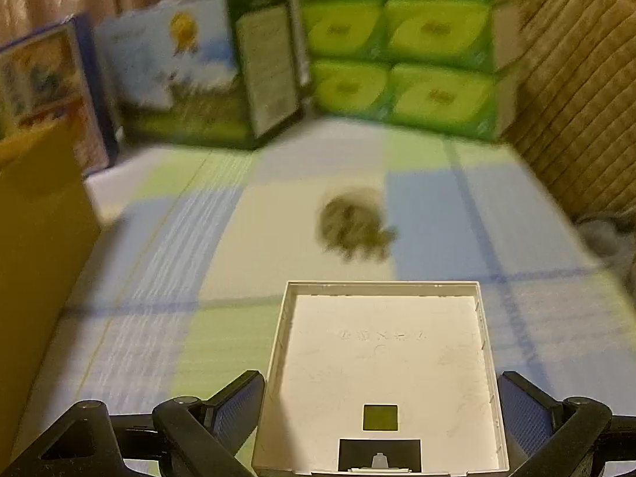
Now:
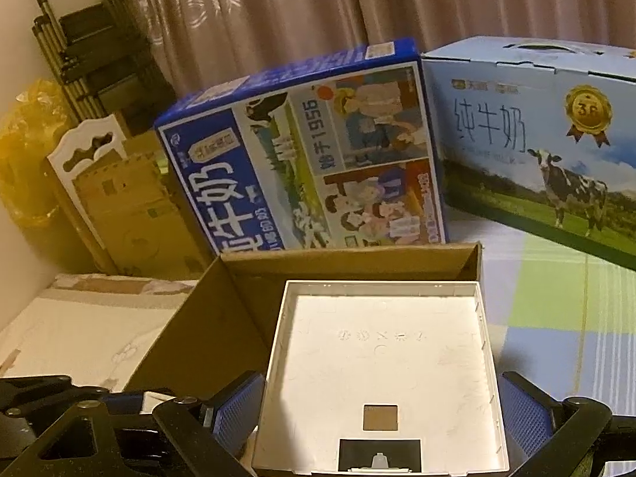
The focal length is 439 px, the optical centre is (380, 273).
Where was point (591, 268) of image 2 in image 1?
[212, 157]
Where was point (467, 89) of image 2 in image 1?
[120, 42]
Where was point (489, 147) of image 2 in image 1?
[136, 82]
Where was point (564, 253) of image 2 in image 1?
[194, 153]
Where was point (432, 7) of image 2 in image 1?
hidden
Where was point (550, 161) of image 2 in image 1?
[170, 80]
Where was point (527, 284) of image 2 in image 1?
[154, 176]
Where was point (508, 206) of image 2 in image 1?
[157, 127]
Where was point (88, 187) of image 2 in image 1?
out of view
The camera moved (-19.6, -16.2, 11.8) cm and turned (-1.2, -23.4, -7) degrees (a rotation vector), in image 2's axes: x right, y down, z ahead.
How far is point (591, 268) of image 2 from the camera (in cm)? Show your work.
In image 1: (212, 157)
Lens distortion: too large to triangulate
Estimated depth ≈ 42.2 cm
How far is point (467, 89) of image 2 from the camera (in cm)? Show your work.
In image 1: (120, 42)
Lens distortion: too large to triangulate
Estimated depth ≈ 42.9 cm
